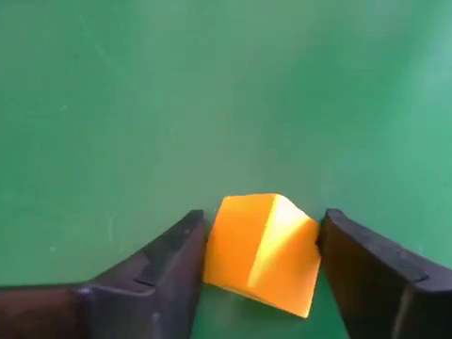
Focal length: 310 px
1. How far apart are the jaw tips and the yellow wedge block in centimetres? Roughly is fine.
about 2 cm
